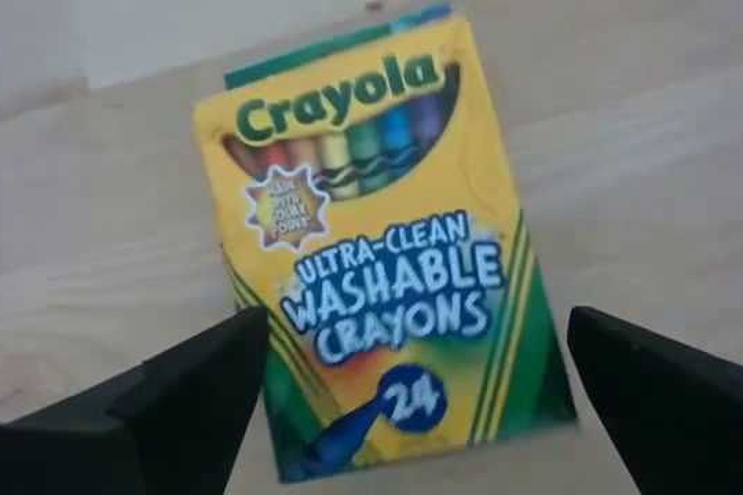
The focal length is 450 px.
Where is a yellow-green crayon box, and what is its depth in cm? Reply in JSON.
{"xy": [363, 235], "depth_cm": 10.3}
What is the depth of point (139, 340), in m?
0.132
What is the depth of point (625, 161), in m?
0.138
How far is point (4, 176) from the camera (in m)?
0.133
